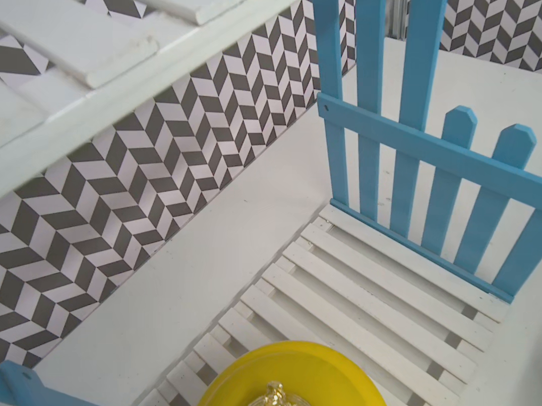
**Question:** So how far away from us is the spot at (x=273, y=332) in this picture?
**Answer:** about 317 millimetres

**Question:** Say the depth of the spot at (x=364, y=182).
**Answer:** about 346 millimetres

**Question:** The spot at (x=88, y=387) vs the spot at (x=540, y=190), which is nearer the lens?
**Answer:** the spot at (x=540, y=190)

**Question:** So how far away from us is the spot at (x=258, y=81) in this picture?
**Answer:** about 481 millimetres

**Question:** Please report the distance between the lens and the spot at (x=328, y=252).
**Answer:** about 360 millimetres

**Question:** What's the distance from my viewpoint to the spot at (x=88, y=360)?
**Answer:** about 346 millimetres

